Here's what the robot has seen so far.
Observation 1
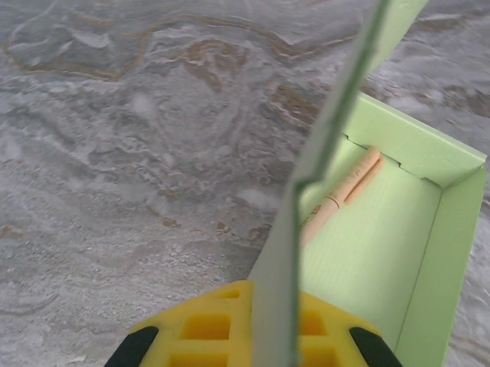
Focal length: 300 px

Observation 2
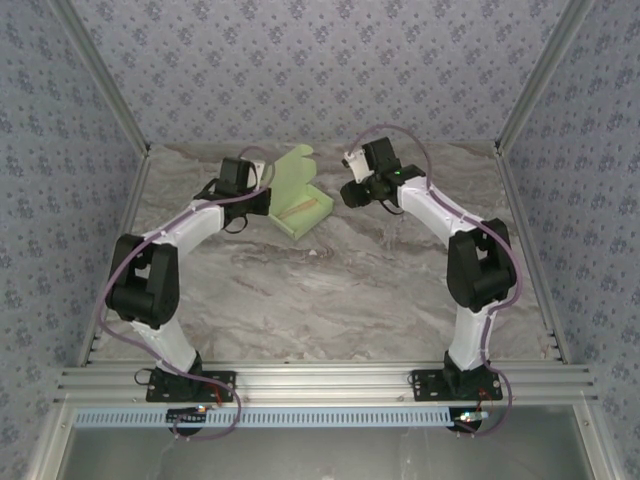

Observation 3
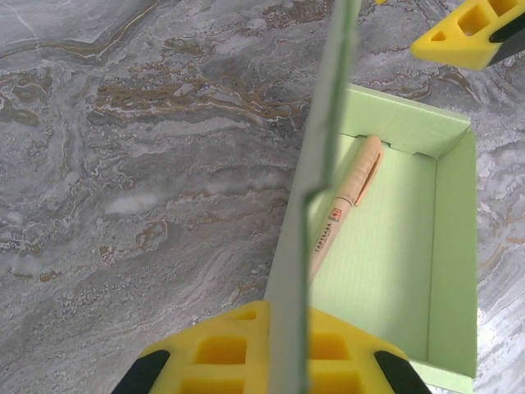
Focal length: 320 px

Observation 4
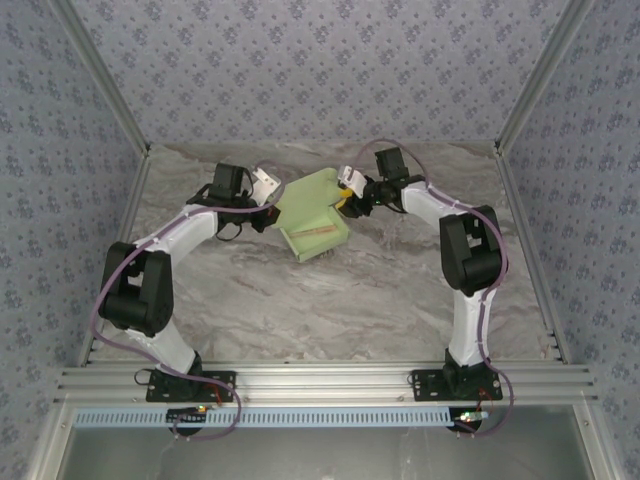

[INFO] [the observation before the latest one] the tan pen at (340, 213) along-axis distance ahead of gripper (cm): 11.2
